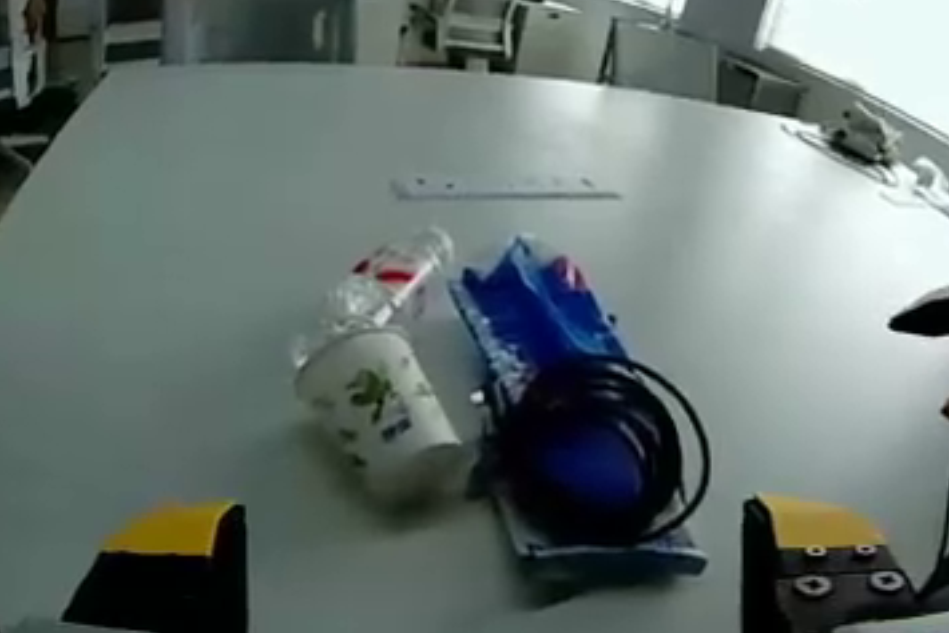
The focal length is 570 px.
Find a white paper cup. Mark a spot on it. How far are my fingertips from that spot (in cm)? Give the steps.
Where the fingertips would meet: at (484, 482), depth ~ 12.4 cm
White paper cup: at (362, 380), depth ~ 28.1 cm
Forward = object depth - fingertip depth = 28.1 - 12.4 = 15.7 cm
Right of the fingertips ~ -6.6 cm
Down from the fingertips ~ 0.9 cm
Straight-line distance = sqrt(forward**2 + right**2 + down**2) = sqrt(15.7**2 + (-6.6)**2 + 0.9**2) = 17.1 cm
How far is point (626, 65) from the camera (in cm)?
160.0
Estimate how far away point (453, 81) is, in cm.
107.1
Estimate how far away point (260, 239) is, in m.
0.476
